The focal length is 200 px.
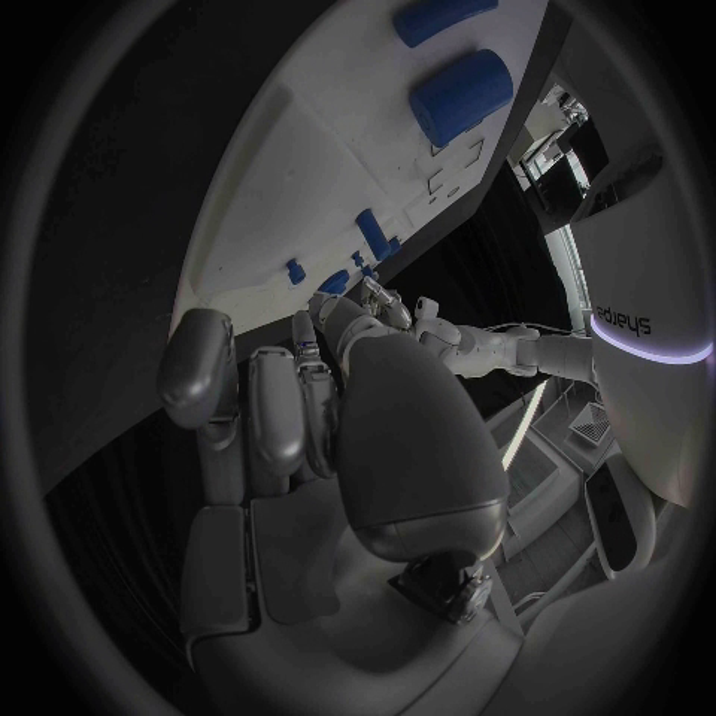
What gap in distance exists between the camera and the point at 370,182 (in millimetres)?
128

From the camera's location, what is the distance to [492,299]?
1.239 meters

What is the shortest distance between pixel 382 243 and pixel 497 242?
1.511 metres

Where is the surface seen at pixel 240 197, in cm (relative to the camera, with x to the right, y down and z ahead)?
(-5.2, -5.9, 7.3)

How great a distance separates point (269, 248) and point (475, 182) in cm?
39.0

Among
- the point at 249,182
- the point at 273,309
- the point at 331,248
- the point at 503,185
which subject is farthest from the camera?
the point at 503,185

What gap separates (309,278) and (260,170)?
172 millimetres

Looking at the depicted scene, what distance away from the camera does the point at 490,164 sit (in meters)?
0.241

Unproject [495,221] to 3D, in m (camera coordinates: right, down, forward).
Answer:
(1.003, -0.767, 1.079)

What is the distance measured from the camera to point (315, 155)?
0.263 feet

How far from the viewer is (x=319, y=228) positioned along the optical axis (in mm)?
142

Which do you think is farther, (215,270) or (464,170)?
(464,170)

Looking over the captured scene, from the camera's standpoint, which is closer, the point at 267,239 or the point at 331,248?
the point at 267,239

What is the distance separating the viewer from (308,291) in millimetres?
287

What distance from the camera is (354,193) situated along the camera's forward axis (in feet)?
0.419

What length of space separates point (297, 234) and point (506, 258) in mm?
1612

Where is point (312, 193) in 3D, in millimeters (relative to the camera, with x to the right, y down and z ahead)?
(-24, -78, 103)

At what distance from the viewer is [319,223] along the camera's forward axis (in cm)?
13.5

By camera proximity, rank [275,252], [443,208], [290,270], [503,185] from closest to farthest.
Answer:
[275,252] < [290,270] < [443,208] < [503,185]

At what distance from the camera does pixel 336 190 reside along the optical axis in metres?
0.114

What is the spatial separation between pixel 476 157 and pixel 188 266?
0.888ft

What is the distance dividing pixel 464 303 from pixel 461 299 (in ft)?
0.116

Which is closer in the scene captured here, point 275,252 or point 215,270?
point 215,270
